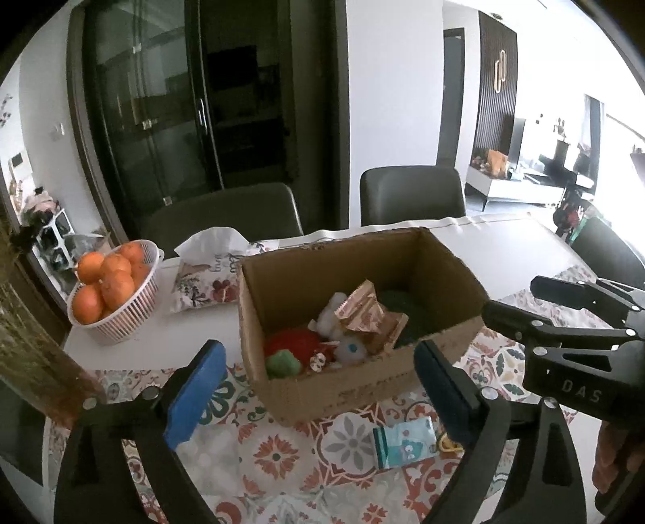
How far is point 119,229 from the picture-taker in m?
1.235

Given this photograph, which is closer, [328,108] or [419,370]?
[419,370]

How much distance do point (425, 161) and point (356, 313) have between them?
4.868 feet

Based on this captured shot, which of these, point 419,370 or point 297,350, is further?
point 297,350

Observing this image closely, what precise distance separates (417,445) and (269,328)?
25.2cm

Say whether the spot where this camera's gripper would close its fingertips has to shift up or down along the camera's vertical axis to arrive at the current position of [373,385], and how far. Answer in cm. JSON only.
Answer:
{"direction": "down", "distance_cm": 7.4}

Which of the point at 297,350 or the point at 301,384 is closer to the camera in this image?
the point at 301,384

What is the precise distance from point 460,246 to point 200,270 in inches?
22.34

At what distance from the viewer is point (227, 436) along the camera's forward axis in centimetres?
25.2

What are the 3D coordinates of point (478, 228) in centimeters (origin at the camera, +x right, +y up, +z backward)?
(44.8, 12.8, -58.7)

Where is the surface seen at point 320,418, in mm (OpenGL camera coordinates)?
(1, -180, -272)

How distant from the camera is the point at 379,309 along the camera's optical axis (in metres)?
0.280

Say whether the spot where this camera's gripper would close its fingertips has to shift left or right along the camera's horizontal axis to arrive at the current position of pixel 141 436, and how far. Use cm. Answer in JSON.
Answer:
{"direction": "left", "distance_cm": 5.1}

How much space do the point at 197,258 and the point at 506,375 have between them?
1.823 ft

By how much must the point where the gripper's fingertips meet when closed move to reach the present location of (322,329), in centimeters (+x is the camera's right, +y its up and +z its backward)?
(0.4, -3.4, -17.1)

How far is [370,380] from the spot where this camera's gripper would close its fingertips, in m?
0.107

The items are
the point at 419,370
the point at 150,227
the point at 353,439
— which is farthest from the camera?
the point at 150,227

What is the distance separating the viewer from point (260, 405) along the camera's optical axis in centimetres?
28.8

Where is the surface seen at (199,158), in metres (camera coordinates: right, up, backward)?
(-0.686, 0.663, -1.190)

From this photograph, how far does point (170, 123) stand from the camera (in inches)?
39.46

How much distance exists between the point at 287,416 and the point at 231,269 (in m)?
0.261

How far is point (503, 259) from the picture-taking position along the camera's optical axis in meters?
0.484

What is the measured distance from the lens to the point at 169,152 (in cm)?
111.4

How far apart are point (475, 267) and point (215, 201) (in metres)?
0.605

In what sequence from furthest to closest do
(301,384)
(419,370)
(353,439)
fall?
(353,439) > (301,384) > (419,370)

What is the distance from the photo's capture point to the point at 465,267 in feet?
0.789

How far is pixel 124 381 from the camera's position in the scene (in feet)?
0.960
